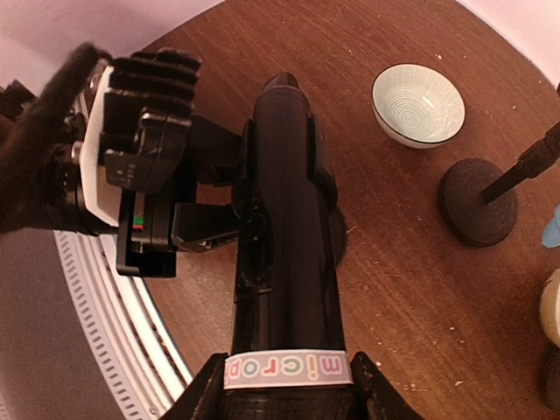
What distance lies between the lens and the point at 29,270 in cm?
36.5

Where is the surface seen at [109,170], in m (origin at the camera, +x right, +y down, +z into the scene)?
(-0.050, -0.011, 0.075)

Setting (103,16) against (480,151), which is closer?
(480,151)

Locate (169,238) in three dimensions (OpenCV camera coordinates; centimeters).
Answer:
(-5.3, 1.4, 13.0)

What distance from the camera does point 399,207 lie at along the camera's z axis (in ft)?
1.047

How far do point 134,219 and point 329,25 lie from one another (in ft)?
1.433

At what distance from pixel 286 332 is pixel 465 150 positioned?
35.7 cm

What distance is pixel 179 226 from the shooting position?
0.426ft

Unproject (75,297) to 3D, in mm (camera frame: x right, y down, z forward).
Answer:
(-299, 129, 340)

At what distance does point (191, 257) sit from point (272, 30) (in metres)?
0.372

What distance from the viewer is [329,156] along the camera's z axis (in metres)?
0.348

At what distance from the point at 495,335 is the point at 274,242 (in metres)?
0.327

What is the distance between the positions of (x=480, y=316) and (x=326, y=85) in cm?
35.0

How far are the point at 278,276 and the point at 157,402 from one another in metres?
0.334

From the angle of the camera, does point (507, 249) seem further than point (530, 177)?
Yes

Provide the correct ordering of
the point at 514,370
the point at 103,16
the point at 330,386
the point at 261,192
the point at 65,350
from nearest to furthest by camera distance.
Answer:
the point at 330,386 → the point at 261,192 → the point at 514,370 → the point at 65,350 → the point at 103,16

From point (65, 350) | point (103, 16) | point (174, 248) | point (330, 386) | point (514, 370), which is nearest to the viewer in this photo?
point (330, 386)

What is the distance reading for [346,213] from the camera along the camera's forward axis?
0.326 meters

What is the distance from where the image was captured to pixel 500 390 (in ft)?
0.780

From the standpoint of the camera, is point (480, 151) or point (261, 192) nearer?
point (261, 192)

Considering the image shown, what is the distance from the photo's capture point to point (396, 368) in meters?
0.270

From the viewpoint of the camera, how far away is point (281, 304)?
0.082m

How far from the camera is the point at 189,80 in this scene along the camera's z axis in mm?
70
